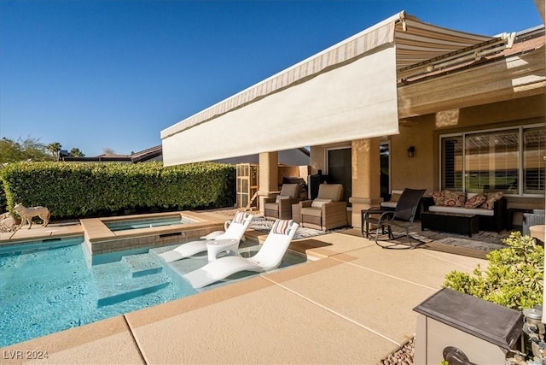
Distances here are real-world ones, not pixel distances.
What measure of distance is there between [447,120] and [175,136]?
9851mm

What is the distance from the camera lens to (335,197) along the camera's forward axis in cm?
1018

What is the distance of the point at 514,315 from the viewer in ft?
6.81

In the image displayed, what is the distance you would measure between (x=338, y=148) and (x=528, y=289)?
475 inches

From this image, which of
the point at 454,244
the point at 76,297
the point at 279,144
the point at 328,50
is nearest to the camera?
the point at 328,50

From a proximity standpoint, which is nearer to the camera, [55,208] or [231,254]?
[231,254]

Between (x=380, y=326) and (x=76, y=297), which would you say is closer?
(x=380, y=326)

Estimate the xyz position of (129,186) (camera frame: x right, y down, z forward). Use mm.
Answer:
(-7279, 216, 14055)

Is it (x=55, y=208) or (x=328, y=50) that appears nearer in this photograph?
(x=328, y=50)

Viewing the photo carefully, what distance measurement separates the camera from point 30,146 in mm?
34125

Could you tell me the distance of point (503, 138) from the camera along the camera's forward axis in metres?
9.60

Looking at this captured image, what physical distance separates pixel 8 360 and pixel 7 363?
57mm

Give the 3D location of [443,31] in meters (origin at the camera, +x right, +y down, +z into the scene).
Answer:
(2.44, -2.16, 3.98)

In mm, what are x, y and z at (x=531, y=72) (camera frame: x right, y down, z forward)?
(5309, -2257, 5691)

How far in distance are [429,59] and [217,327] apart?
630 cm

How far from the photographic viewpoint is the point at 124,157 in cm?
3234

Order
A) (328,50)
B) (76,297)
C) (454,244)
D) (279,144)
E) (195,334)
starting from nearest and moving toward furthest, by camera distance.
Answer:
(195,334)
(328,50)
(279,144)
(76,297)
(454,244)

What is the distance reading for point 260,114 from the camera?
4.84 meters

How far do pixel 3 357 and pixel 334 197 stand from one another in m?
9.01

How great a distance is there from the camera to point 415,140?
452 inches

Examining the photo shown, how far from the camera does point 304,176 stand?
61.4ft

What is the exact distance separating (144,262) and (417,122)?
11073 millimetres

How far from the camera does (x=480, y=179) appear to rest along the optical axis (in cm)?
1017
